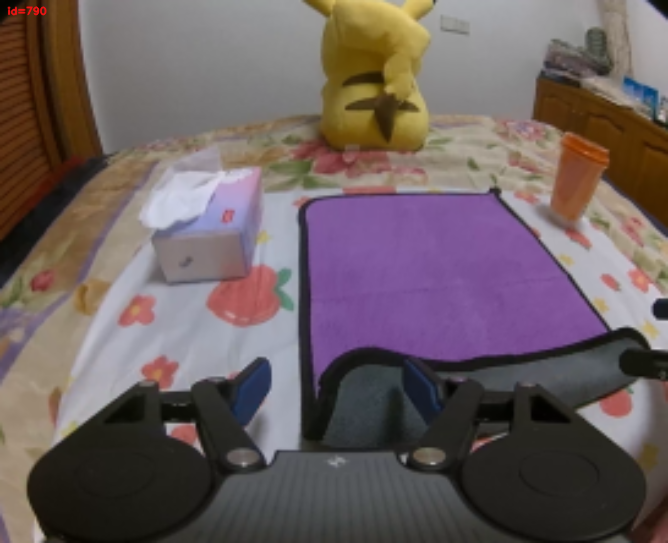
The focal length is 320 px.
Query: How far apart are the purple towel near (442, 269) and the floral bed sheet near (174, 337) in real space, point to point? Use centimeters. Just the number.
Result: 25
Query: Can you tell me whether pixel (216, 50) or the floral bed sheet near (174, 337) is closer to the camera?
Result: floral bed sheet near (174, 337)
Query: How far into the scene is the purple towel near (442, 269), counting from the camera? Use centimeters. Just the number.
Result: 29
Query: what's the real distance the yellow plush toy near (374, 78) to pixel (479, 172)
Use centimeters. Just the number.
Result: 28
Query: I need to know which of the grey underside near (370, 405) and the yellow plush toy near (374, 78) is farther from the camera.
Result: yellow plush toy
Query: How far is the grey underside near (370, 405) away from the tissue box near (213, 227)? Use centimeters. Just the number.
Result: 20
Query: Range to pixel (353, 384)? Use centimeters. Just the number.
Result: 16
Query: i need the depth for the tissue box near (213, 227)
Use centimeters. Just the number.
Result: 26
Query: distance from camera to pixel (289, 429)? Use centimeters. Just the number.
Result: 18
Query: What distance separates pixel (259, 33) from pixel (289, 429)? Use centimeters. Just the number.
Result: 162
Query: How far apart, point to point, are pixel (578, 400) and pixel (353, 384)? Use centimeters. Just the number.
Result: 17
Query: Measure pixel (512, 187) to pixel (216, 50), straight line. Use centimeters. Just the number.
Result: 146
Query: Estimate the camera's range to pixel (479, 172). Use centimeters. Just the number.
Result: 56
